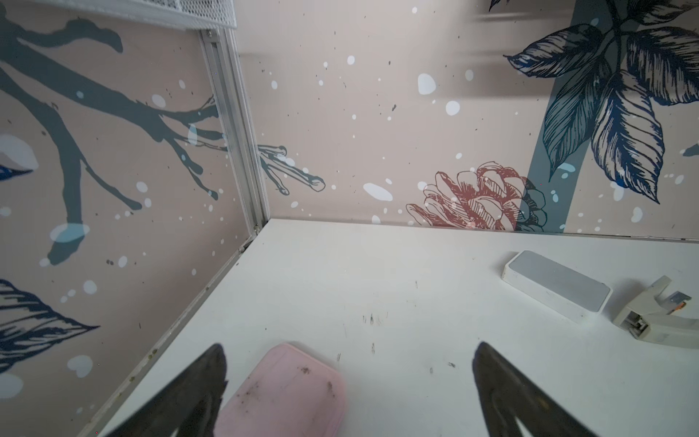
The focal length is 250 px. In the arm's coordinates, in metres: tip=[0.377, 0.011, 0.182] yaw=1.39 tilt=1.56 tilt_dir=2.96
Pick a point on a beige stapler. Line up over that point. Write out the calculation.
Beige stapler: pixel (634, 322)
Going straight down, the gripper lands: below the image
Offset right in the image: about 0.321 m
Offset up in the image: about 0.130 m
Image right, in the arm's axes = (cos(yaw), sin(yaw)) = (cos(1.39), sin(1.39)) = (0.180, 0.984)
Image up, in the arm's axes = (-sin(yaw), cos(yaw)) = (-0.984, 0.180)
Move = offset right * image right + offset up * image up = 0.321 * (0.180, 0.984) + 0.130 * (-0.984, 0.180) = (-0.070, 0.339) m
Goal = tip + move = (0.377, 0.011) + (-0.070, 0.339) = (0.307, 0.350) m
Distance to move = sqrt((-0.070)^2 + 0.339^2) = 0.346 m
Lined up before the move (within 0.02 m)? 0.346 >= 0.02, so no
